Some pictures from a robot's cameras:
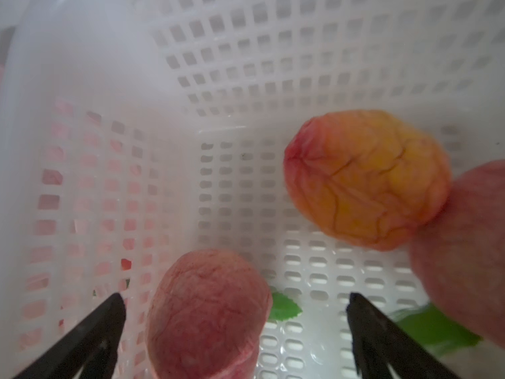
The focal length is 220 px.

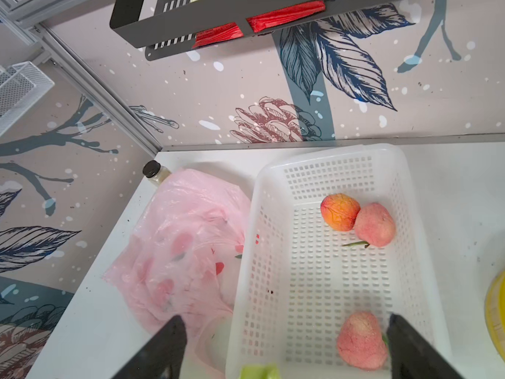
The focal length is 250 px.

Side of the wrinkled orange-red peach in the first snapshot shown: right.
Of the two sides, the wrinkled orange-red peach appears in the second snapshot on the right.
